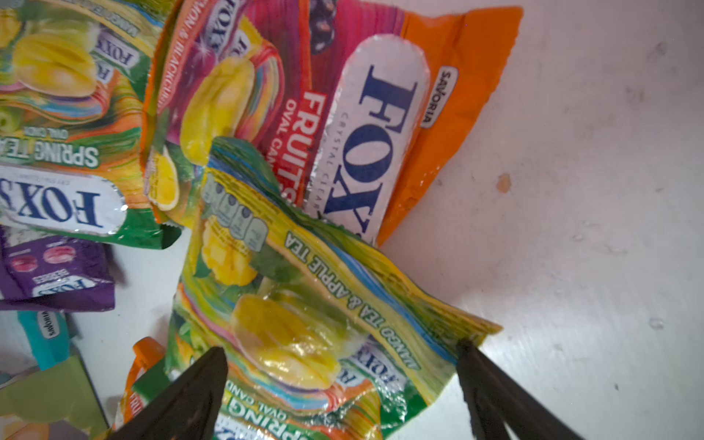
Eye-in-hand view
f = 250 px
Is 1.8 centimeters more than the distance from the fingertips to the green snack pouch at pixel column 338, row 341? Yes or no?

Yes

